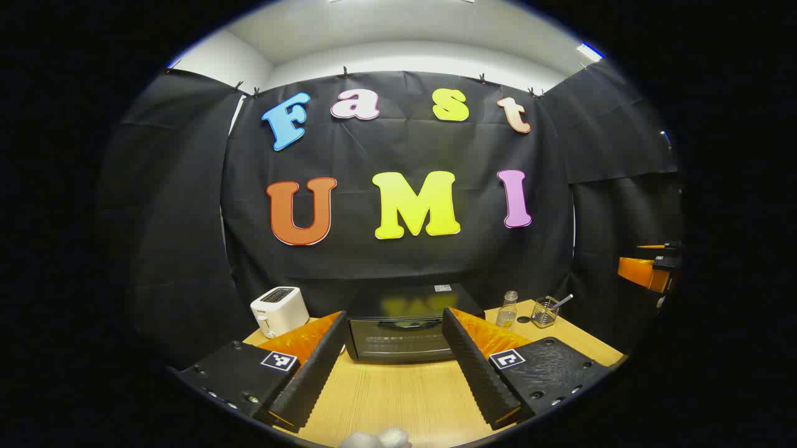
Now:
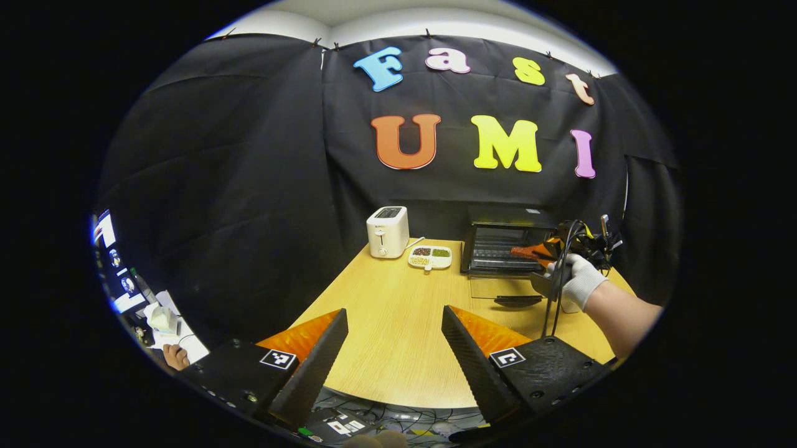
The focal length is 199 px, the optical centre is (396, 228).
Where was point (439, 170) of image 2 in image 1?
[337, 244]
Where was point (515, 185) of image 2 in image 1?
[429, 252]
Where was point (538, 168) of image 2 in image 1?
[455, 229]
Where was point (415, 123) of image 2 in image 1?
[309, 190]
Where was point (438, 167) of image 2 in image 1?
[336, 240]
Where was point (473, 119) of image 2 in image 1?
[375, 179]
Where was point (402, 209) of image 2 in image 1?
[294, 290]
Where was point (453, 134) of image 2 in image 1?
[351, 200]
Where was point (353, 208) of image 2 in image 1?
[255, 283]
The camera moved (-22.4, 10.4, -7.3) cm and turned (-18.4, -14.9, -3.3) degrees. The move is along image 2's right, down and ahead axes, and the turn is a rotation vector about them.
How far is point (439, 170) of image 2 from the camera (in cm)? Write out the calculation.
Same point in image 1: (337, 244)
Lens distortion: too large to triangulate
Depth ≈ 80.0 cm
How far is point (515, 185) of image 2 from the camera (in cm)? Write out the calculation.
Same point in image 1: (429, 252)
Lens distortion: too large to triangulate
Depth ≈ 74.3 cm
